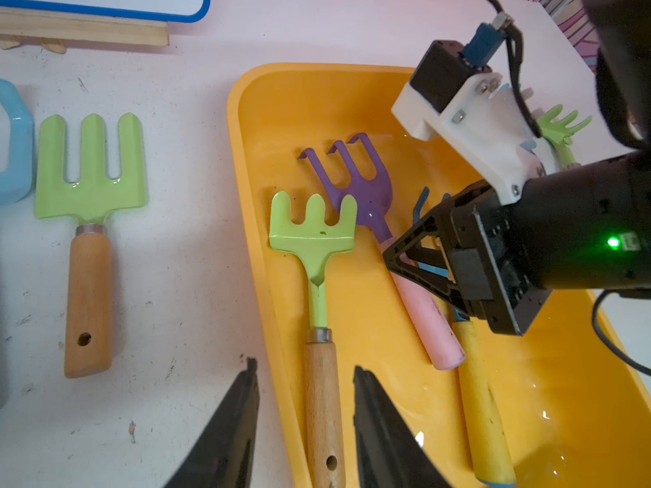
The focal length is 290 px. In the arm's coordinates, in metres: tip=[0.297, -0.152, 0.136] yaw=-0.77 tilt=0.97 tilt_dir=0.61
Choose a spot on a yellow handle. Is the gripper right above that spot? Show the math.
Yellow handle: at (487, 439)
Going straight down, the gripper lands at: (271, 385)
Error right in the image ≈ 0.167 m
Error up in the image ≈ -0.034 m
Image right, in the arm's axes = (cos(yaw), sin(yaw)) = (cos(-0.77), sin(-0.77)) = (0.718, -0.696)
Image up, in the arm's axes = (-sin(yaw), cos(yaw)) = (0.696, 0.718)
Move = error right × image right + error up × image up = 0.167 × (0.718, -0.696) + (-0.034) × (0.696, 0.718) = (0.096, -0.141) m
New position = tip + move = (0.297, -0.152) + (0.096, -0.141) = (0.393, -0.293) m
Length of the move = √(0.096² + (-0.141)²) = 0.171 m
Lined up (within 0.02 m)? 0.171 ≥ 0.02, so no
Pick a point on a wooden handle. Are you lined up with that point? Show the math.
Wooden handle: at (88, 355)
Going straight down, the gripper lands at: (271, 385)
Error right in the image ≈ -0.097 m
Error up in the image ≈ 0.014 m
Image right, in the arm's axes = (cos(yaw), sin(yaw)) = (cos(-0.77), sin(-0.77)) = (0.718, -0.696)
Image up, in the arm's axes = (-sin(yaw), cos(yaw)) = (0.696, 0.718)
Move = error right × image right + error up × image up = -0.097 × (0.718, -0.696) + 0.014 × (0.696, 0.718) = (-0.060, 0.078) m
New position = tip + move = (0.297, -0.152) + (-0.060, 0.078) = (0.237, -0.074) m
Length of the move = √((-0.060)² + 0.078²) = 0.098 m
Lined up (within 0.02 m)? 0.098 ≥ 0.02, so no
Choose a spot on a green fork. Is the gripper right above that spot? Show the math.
Green fork: at (88, 199)
Going straight down, the gripper lands at: (271, 385)
Error right in the image ≈ -0.131 m
Error up in the image ≈ 0.114 m
Image right, in the arm's axes = (cos(yaw), sin(yaw)) = (cos(-0.77), sin(-0.77)) = (0.718, -0.696)
Image up, in the arm's axes = (-sin(yaw), cos(yaw)) = (0.696, 0.718)
Move = error right × image right + error up × image up = -0.131 × (0.718, -0.696) + 0.114 × (0.696, 0.718) = (-0.015, 0.173) m
New position = tip + move = (0.297, -0.152) + (-0.015, 0.173) = (0.282, 0.021) m
Length of the move = √((-0.015)² + 0.173²) = 0.174 m
Lined up (within 0.02 m)? 0.174 ≥ 0.02, so no
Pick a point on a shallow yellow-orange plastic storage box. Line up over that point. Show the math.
Shallow yellow-orange plastic storage box: at (583, 423)
Going straight down, the gripper lands at: (271, 385)
Error right in the image ≈ 0.256 m
Error up in the image ≈ -0.027 m
Image right, in the arm's axes = (cos(yaw), sin(yaw)) = (cos(-0.77), sin(-0.77)) = (0.718, -0.696)
Image up, in the arm's axes = (-sin(yaw), cos(yaw)) = (0.696, 0.718)
Move = error right × image right + error up × image up = 0.256 × (0.718, -0.696) + (-0.027) × (0.696, 0.718) = (0.165, -0.198) m
New position = tip + move = (0.297, -0.152) + (0.165, -0.198) = (0.462, -0.350) m
Length of the move = √(0.165² + (-0.198)²) = 0.258 m
Lined up before moving (within 0.02 m)? 0.258 ≥ 0.02, so no
